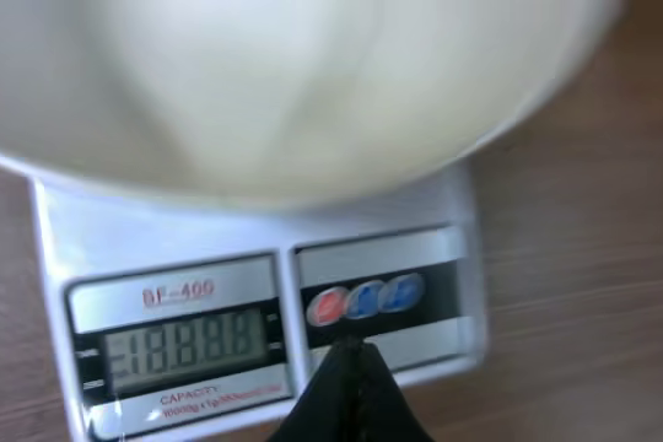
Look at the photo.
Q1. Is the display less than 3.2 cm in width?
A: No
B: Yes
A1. B: Yes

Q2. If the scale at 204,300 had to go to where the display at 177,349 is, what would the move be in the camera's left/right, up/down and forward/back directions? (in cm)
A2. 0.9 cm left, 1.6 cm down, 0.2 cm back

